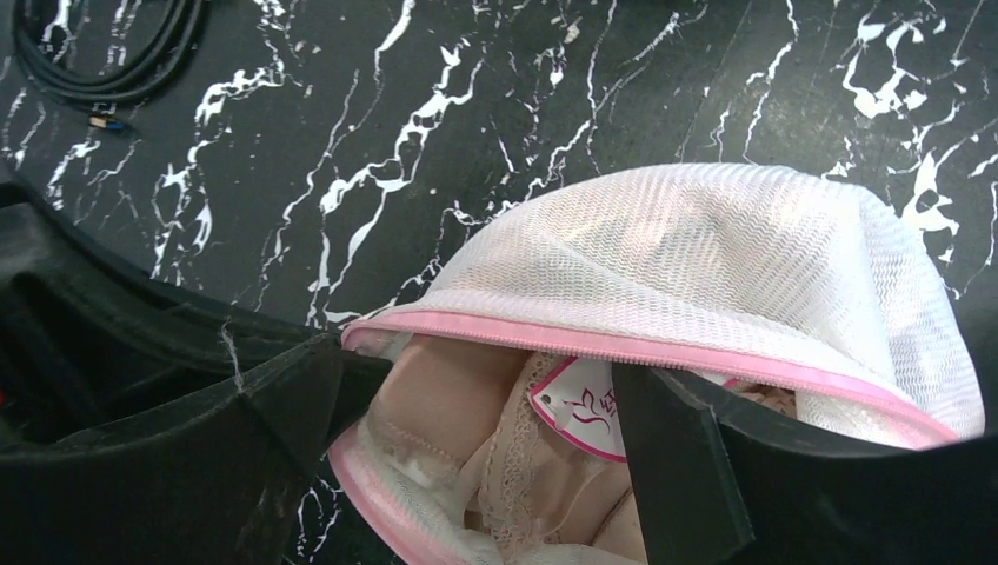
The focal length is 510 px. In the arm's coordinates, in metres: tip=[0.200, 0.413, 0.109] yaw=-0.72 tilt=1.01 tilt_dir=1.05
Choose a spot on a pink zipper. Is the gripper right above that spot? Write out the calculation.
Pink zipper: pixel (445, 324)
Spot straight below the gripper: (483, 347)
Gap right in the image ~ 0.001 m
Gap up in the image ~ 0.006 m
Image right, in the arm's axes = (cos(yaw), sin(yaw)) = (cos(-0.72), sin(-0.72)) = (0.752, -0.659)
Image up, in the arm's axes = (-sin(yaw), cos(yaw)) = (0.659, 0.752)
Move = gap right * image right + gap up * image up = 0.001 * (0.752, -0.659) + 0.006 * (0.659, 0.752) = (0.005, 0.004) m
New position = tip + move = (0.200, 0.413) + (0.005, 0.004) = (0.205, 0.417) m
Distance to move = sqrt(0.005**2 + 0.004**2) = 0.006 m
Lined up (within 0.02 m)? 0.006 < 0.02, so yes
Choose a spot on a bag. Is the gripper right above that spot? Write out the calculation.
Bag: pixel (739, 273)
Spot straight below the gripper: (483, 347)
Gap right in the image ~ 0.072 m
Gap up in the image ~ 0.018 m
Image right, in the arm's axes = (cos(yaw), sin(yaw)) = (cos(-0.72), sin(-0.72)) = (0.752, -0.659)
Image up, in the arm's axes = (-sin(yaw), cos(yaw)) = (0.659, 0.752)
Move = gap right * image right + gap up * image up = 0.072 * (0.752, -0.659) + 0.018 * (0.659, 0.752) = (0.066, -0.034) m
New position = tip + move = (0.200, 0.413) + (0.066, -0.034) = (0.266, 0.379) m
Distance to move = sqrt(0.066**2 + (-0.034)**2) = 0.074 m
Lined up (within 0.02 m)? 0.074 >= 0.02, so no
